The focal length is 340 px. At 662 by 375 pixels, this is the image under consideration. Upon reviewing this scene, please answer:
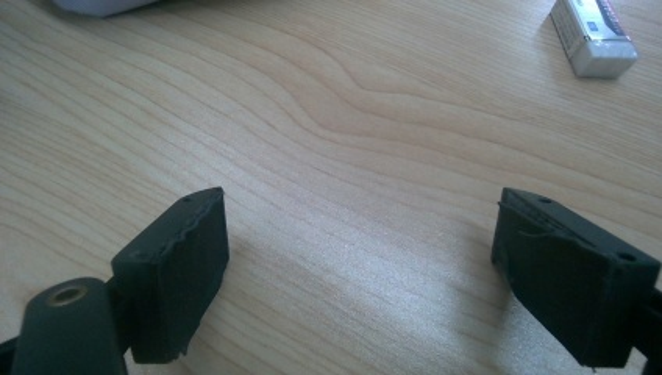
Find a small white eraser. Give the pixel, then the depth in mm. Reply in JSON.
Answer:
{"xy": [594, 35], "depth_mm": 132}

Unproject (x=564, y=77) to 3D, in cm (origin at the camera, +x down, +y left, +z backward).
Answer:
(-4.5, -9.5, -13.6)

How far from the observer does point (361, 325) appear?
0.304 feet

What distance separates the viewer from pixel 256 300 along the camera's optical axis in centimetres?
9.6

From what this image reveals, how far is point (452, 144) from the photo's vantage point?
12.1cm

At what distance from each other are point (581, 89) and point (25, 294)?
0.667ft

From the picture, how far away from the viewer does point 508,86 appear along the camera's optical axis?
0.134 meters

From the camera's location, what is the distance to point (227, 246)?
0.098 m

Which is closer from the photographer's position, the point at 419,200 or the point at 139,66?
the point at 419,200

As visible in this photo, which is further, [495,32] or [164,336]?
[495,32]

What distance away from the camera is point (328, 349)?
0.090 meters

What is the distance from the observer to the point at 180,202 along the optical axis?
0.267 feet

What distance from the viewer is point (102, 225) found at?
0.351 ft

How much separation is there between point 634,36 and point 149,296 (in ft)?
0.677

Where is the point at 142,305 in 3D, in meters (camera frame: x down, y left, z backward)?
(0.021, 0.034, -0.061)

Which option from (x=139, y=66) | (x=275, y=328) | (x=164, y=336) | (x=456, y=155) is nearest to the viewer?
(x=164, y=336)

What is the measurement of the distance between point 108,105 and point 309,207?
91 mm

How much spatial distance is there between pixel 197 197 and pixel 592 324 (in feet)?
0.283
